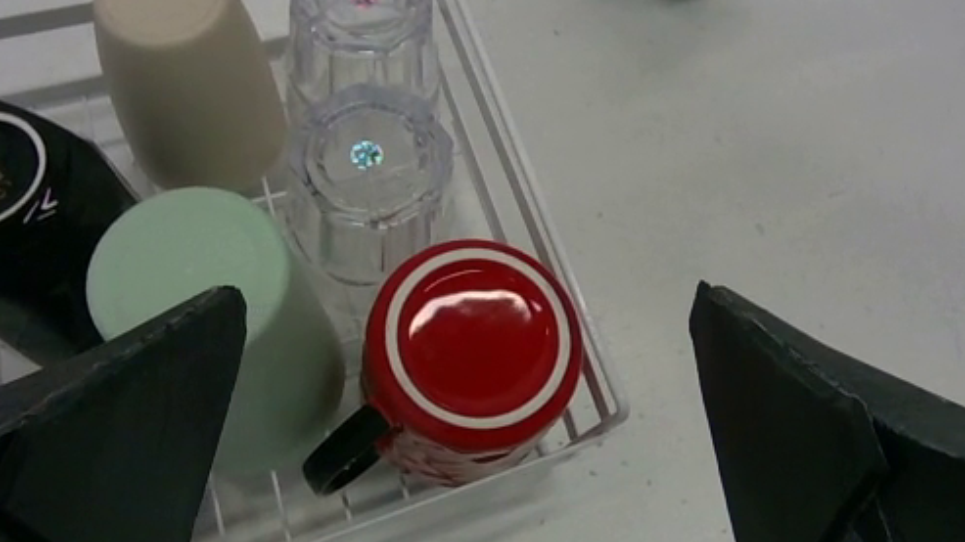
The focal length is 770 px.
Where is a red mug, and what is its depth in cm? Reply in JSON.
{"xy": [472, 364], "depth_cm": 27.7}
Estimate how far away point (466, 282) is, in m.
0.290
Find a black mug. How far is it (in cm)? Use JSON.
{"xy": [2, 202], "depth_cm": 24.9}
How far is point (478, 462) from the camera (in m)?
0.286
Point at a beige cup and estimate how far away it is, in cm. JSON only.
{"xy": [192, 90], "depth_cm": 31.1}
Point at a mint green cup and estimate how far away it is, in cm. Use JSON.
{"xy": [188, 241], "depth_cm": 23.5}
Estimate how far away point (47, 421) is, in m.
0.089
